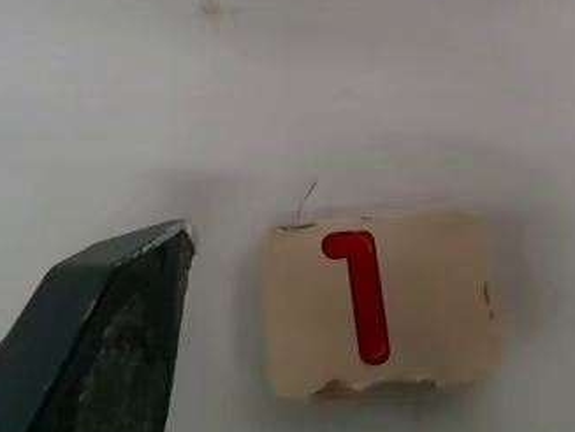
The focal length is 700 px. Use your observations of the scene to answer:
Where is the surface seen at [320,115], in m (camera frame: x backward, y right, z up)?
(-0.123, 0.006, 0.018)

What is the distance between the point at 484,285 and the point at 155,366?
0.052 meters

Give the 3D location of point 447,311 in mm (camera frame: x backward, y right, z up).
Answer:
(-107, 25, -15)

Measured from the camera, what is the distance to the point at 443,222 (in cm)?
11.2

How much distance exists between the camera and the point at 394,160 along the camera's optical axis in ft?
0.393

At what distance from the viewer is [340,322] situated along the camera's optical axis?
10.6 cm

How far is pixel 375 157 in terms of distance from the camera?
0.120 metres

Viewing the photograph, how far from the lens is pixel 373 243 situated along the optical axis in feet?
0.363

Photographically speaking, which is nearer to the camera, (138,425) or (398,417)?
(138,425)

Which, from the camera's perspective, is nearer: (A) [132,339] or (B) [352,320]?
(A) [132,339]

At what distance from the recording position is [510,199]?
0.383 ft

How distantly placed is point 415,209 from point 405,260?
11mm

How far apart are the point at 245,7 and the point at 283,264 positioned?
0.051 metres

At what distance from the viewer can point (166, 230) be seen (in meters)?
0.096

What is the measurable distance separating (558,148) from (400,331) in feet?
0.148

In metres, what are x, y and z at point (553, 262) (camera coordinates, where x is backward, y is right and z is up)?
(-0.113, 0.044, -0.008)

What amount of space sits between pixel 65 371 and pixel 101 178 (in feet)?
0.196

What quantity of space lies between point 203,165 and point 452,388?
5.5 centimetres

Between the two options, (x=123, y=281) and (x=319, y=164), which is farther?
(x=319, y=164)

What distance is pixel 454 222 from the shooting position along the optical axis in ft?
0.366

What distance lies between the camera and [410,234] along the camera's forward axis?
0.365 ft
